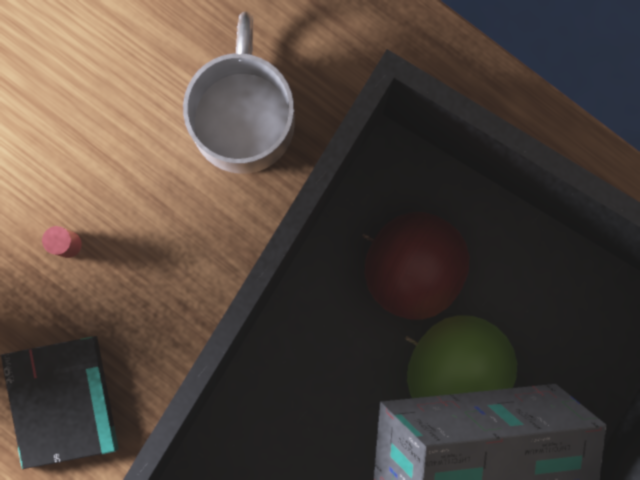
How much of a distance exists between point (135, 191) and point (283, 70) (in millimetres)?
145

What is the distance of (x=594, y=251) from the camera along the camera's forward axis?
1493mm

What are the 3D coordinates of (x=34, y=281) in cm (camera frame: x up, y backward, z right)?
(-3.1, -149.4, -21.6)

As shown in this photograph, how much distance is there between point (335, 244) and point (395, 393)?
0.397ft

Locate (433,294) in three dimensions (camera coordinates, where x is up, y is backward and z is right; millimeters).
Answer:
(-39, -1420, 82)

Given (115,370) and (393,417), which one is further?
(115,370)

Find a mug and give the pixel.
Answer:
(240, 108)

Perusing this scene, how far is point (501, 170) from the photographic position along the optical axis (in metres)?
1.41

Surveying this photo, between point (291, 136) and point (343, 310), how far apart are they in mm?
137

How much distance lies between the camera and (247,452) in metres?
1.49

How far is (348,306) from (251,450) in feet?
0.43

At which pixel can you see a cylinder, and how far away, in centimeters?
(61, 242), 142.7 centimeters

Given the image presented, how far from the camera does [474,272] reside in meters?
1.49

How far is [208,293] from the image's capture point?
4.900 feet

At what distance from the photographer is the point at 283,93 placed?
1.47m

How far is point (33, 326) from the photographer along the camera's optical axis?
1.49m

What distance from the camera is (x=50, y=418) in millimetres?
1462

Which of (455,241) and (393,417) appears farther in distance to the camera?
(455,241)

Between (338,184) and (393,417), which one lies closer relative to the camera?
(393,417)
